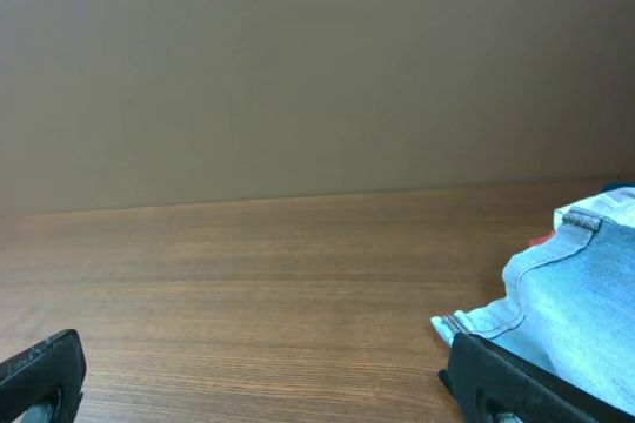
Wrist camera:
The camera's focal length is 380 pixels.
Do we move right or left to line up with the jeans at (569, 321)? Right.
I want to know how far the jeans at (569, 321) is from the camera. Roughly 0.269m.
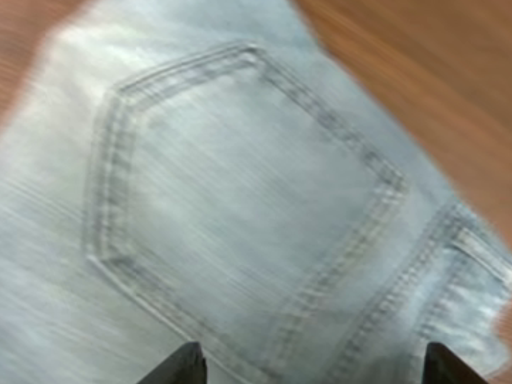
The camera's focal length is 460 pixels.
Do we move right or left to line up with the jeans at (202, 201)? Left.
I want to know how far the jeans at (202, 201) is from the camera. Roughly 0.233m.
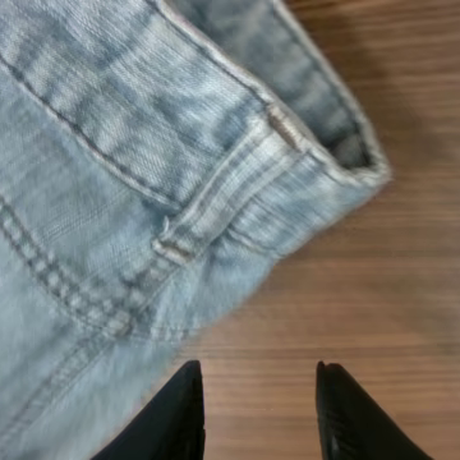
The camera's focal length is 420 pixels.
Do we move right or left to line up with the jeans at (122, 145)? Left.
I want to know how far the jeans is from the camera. Roughly 0.149m.
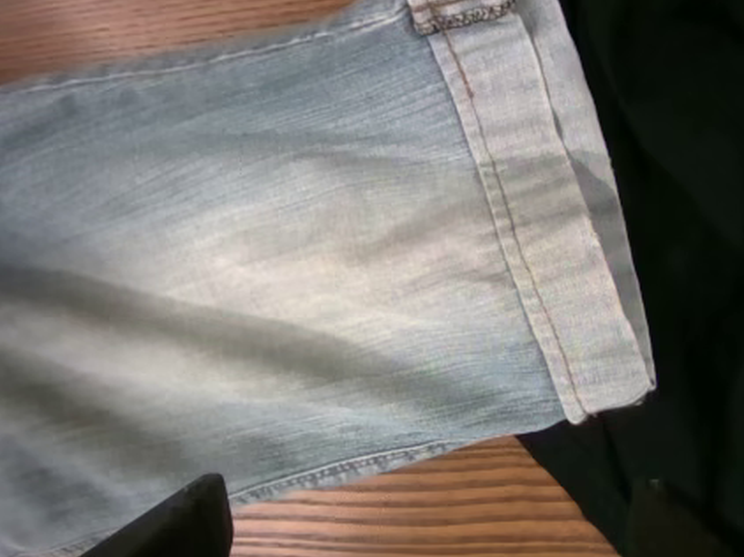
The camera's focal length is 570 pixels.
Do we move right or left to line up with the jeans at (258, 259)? Left.
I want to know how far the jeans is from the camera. Roughly 0.251m.
